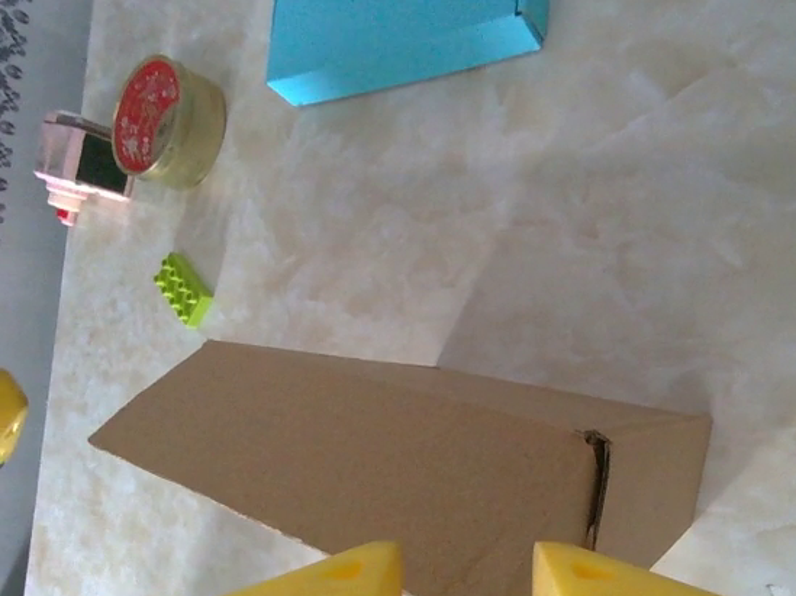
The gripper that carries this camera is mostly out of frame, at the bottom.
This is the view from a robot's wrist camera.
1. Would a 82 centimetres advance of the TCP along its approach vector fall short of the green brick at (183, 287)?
No.
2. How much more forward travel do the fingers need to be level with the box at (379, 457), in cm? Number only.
6.3
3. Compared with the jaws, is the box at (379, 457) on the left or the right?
left
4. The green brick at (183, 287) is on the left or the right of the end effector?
left
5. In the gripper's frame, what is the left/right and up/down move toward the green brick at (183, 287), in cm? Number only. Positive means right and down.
-22.1, 7.6
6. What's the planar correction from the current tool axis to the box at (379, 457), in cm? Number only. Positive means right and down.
-2.4, 2.4
